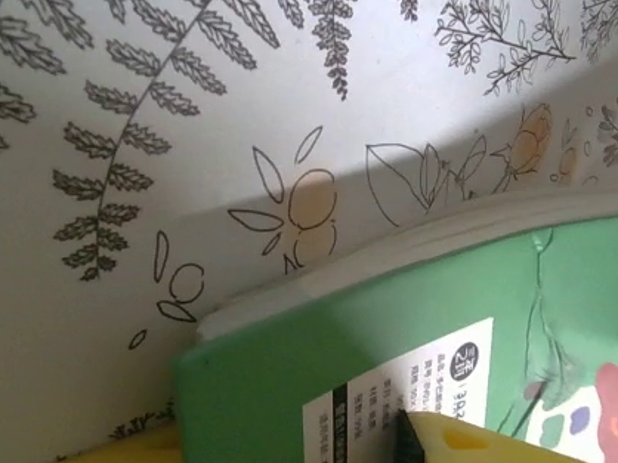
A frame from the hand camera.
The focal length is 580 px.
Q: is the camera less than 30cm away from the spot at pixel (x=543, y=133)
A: yes
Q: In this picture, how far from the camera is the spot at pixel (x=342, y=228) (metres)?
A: about 0.099m
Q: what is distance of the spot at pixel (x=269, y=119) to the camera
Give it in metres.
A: about 0.081m
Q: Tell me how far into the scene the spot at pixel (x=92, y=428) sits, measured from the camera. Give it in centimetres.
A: about 7.6cm
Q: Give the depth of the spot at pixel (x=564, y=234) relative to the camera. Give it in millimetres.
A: about 99mm
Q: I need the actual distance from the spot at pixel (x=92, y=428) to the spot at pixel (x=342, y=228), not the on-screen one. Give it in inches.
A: about 1.9in
